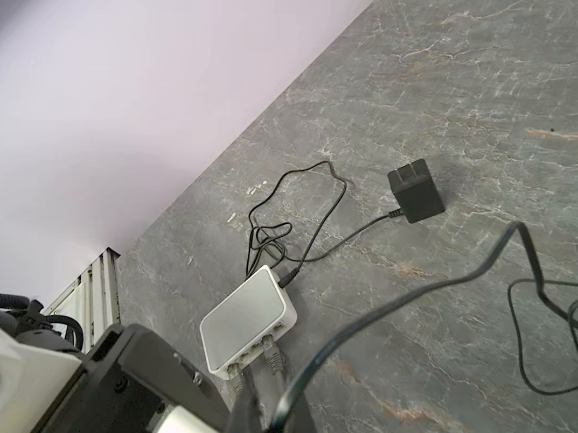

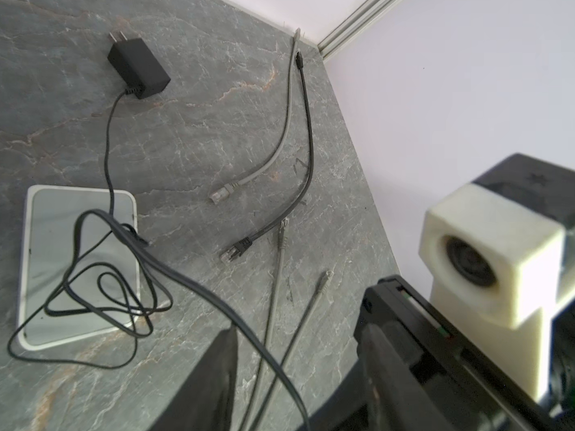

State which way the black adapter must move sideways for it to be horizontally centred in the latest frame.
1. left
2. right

2. right

